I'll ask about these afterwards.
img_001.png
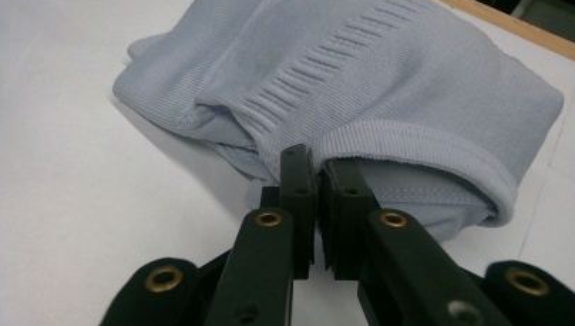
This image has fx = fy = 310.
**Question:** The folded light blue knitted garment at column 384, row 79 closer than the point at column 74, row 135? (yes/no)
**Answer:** yes

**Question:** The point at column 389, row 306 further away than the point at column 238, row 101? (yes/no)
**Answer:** no

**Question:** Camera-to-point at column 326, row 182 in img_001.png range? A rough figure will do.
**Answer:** 9cm

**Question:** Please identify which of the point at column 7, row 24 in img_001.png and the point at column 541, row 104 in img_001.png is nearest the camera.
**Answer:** the point at column 541, row 104 in img_001.png

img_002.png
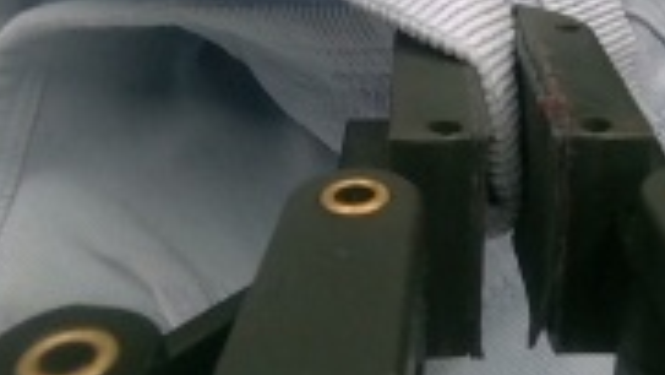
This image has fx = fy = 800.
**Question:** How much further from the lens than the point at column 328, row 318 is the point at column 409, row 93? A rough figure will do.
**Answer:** 3cm

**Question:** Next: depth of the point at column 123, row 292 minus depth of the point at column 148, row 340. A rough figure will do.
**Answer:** 12cm

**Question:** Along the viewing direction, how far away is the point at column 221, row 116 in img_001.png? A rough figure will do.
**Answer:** 13cm

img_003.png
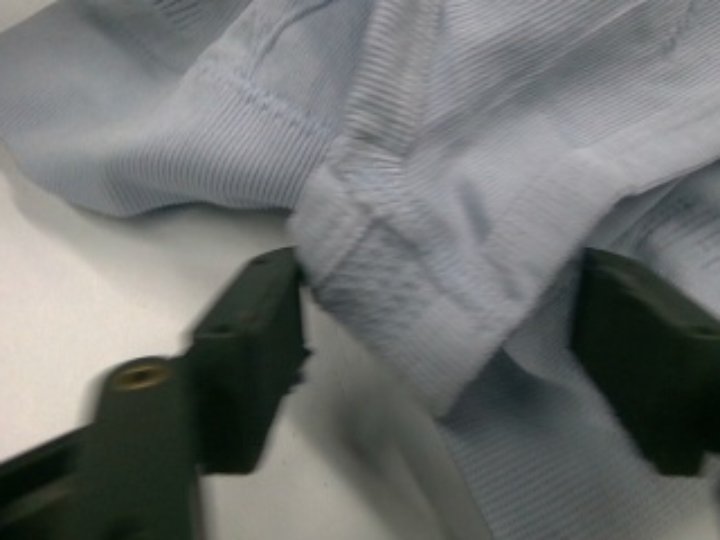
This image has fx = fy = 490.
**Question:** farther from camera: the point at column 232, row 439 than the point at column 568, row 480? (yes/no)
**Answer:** no

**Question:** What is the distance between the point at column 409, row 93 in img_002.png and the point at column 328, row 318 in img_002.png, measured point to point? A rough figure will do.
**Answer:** 4cm

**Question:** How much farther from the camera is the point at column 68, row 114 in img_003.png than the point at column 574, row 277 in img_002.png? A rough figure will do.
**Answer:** 10cm

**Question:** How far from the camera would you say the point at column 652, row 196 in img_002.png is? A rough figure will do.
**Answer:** 7cm

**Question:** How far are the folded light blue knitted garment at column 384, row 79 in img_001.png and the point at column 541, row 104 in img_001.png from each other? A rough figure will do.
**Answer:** 6cm

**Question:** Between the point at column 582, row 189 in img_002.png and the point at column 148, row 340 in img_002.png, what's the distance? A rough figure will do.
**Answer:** 5cm

